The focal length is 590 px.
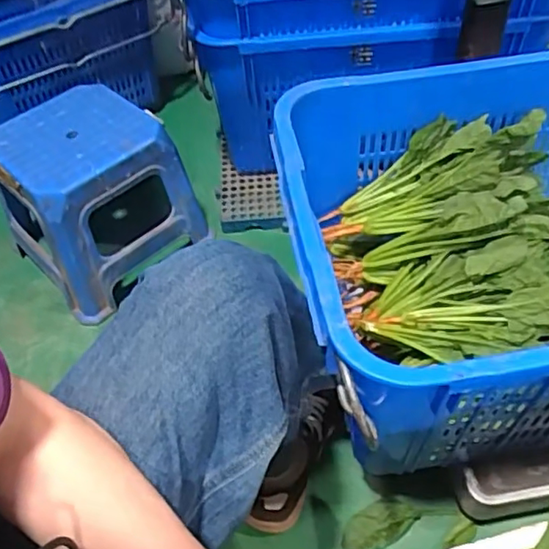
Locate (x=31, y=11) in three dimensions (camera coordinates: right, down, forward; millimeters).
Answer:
(-414, -448, 996)

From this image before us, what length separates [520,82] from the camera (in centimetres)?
73.8

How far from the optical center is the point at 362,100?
0.725m

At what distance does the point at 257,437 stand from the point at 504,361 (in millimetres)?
204

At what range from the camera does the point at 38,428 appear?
0.361m

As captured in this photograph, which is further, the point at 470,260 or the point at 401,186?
the point at 401,186

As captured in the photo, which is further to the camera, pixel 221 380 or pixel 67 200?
pixel 67 200

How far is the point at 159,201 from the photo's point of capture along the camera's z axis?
1142 millimetres

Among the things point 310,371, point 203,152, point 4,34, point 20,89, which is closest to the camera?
point 310,371

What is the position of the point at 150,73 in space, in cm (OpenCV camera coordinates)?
(-27.6, -44.8, 131.1)

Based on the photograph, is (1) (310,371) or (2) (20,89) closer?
(1) (310,371)

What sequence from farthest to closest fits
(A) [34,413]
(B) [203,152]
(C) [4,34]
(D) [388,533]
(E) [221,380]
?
(B) [203,152] > (C) [4,34] > (D) [388,533] > (E) [221,380] > (A) [34,413]

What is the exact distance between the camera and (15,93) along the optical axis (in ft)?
3.679

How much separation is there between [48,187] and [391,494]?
0.637m

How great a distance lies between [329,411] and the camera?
0.829 metres

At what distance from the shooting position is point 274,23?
87.5cm

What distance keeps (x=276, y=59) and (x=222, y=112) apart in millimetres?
175

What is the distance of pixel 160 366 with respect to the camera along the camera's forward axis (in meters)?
0.389

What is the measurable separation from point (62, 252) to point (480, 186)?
602mm

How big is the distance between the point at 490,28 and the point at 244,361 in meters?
0.597

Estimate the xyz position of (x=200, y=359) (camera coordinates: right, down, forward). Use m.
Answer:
(-0.049, 0.056, 0.389)

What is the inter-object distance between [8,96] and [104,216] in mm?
291

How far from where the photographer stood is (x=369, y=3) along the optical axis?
855mm
